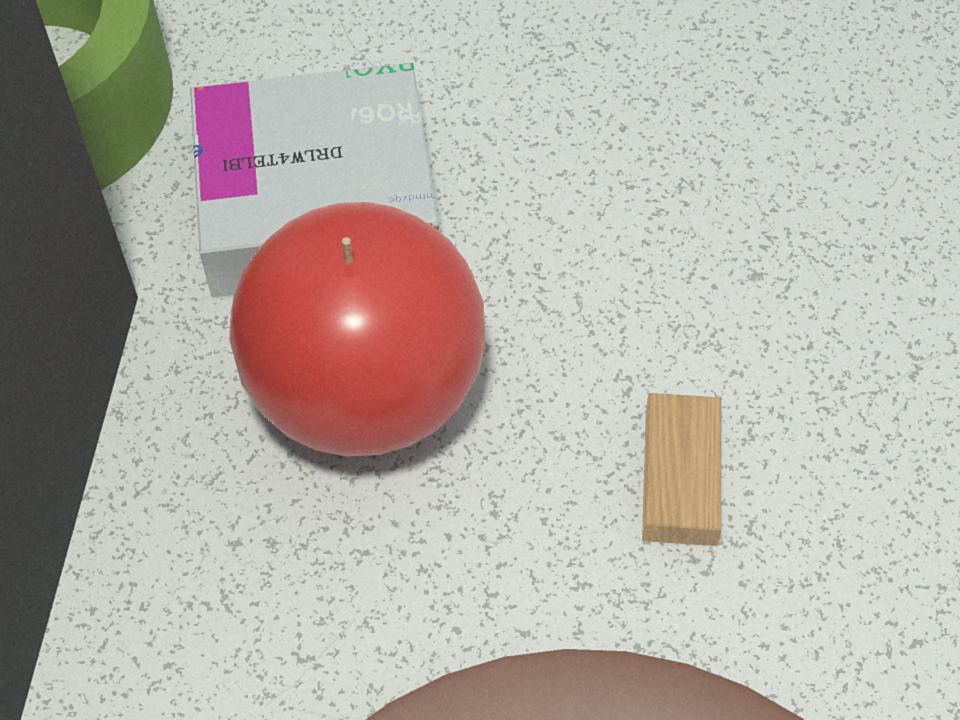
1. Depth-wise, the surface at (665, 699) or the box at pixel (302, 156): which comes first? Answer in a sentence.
Of the surface at (665, 699) and the box at pixel (302, 156), the camera is closer to the surface at (665, 699).
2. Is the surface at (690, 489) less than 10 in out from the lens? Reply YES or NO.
NO
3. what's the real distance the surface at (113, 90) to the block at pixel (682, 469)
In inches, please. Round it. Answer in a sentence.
The surface at (113, 90) and the block at pixel (682, 469) sit about 9 in from each other.
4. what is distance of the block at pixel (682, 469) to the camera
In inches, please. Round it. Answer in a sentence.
The block at pixel (682, 469) is at a depth of 20 in.
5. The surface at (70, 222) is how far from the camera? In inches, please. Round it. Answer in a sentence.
The surface at (70, 222) is at a depth of 19 in.
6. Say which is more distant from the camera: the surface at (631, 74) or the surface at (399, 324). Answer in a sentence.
Between the surface at (631, 74) and the surface at (399, 324), the more distant from the lens is the surface at (631, 74).
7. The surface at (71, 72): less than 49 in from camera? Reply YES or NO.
YES
